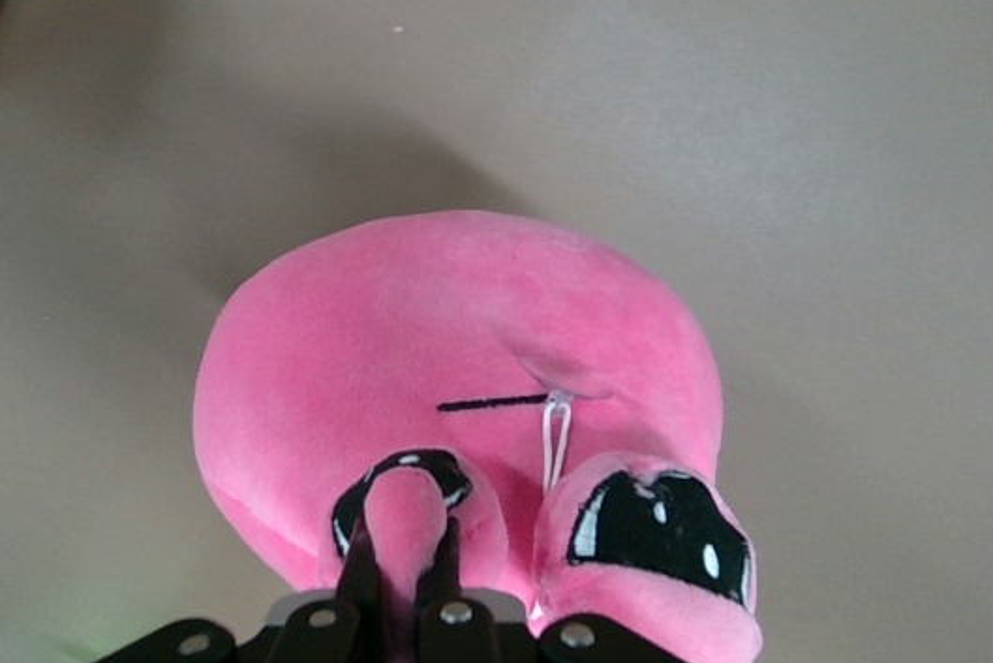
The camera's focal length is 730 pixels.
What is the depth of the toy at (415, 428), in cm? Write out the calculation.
Real span ≈ 17.8 cm
Endpoints: (195, 406), (716, 459)
Span in pixels = √((716 - 195)² + (459 - 406)²) = 524 px
Depth = focal length × real span / span in pixels = 730 × 17.8 / 524 = 24.8 cm
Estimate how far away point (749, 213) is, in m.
0.471
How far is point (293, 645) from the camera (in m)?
0.109
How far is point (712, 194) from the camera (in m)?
0.471
